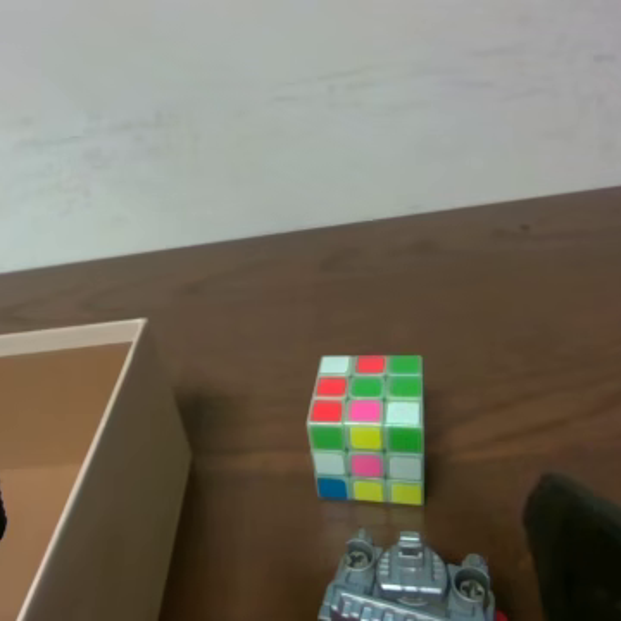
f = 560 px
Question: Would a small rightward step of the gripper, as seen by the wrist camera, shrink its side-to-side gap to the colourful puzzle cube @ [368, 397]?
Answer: Yes.

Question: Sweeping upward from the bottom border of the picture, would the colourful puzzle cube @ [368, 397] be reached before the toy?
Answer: No.

